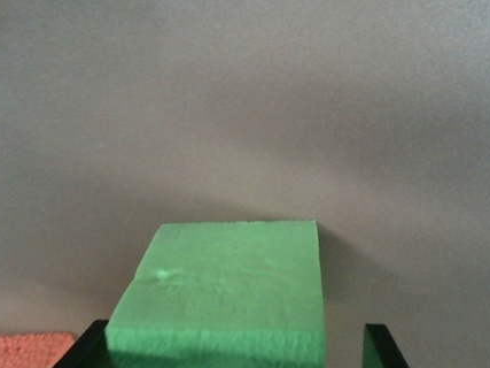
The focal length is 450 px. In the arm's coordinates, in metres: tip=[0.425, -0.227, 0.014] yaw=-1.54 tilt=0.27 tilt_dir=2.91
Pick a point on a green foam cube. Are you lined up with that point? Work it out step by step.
Green foam cube: at (222, 340)
Going straight down, the gripper lands at: (240, 348)
Offset right in the image ≈ 0.001 m
Offset up in the image ≈ 0.034 m
Image right, in the arm's axes = (cos(yaw), sin(yaw)) = (cos(-1.54), sin(-1.54)) = (0.031, -1.000)
Image up, in the arm's axes = (-sin(yaw), cos(yaw)) = (1.000, 0.031)
Move = offset right × image right + offset up × image up = 0.001 × (0.031, -1.000) + 0.034 × (1.000, 0.031) = (0.034, 0.000) m
New position = tip + move = (0.425, -0.227) + (0.034, 0.000) = (0.459, -0.227) m
Distance to move = √(0.034² + 0.000²) = 0.034 m
Lined up (within 0.02 m)? 0.034 ≥ 0.02, so no
